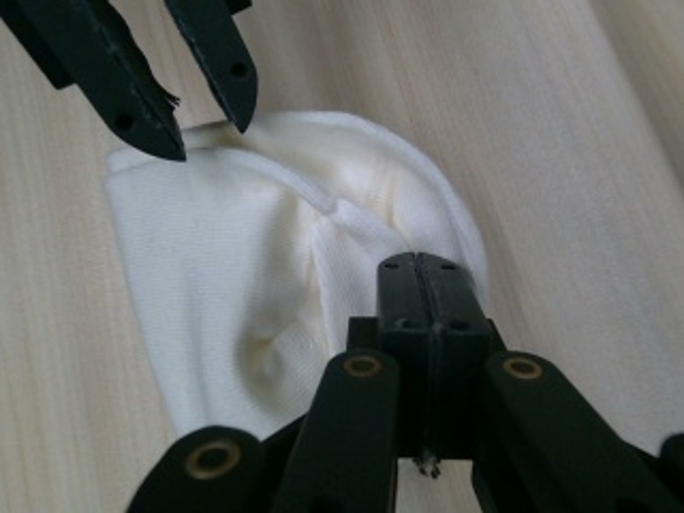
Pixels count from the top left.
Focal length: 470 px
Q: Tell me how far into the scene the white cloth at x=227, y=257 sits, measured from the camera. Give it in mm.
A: 95mm.
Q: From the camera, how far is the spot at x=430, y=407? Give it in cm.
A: 7cm.
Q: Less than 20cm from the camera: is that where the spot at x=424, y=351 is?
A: Yes.
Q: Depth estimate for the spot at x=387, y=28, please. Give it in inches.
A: 5in.
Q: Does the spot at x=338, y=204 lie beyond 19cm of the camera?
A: No.
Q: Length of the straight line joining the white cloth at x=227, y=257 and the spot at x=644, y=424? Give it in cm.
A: 11cm.
